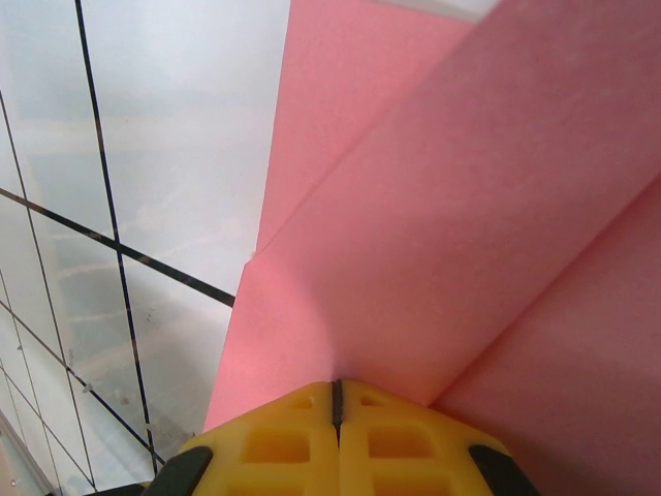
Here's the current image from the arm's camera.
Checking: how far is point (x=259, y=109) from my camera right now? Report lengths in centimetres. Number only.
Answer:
8.7
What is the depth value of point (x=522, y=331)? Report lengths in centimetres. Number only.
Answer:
6.3
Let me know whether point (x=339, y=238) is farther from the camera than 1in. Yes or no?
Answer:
yes
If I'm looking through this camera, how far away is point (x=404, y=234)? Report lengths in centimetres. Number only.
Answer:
7.2
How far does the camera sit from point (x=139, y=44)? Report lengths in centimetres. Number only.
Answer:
10.9
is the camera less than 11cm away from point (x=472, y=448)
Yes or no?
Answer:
yes
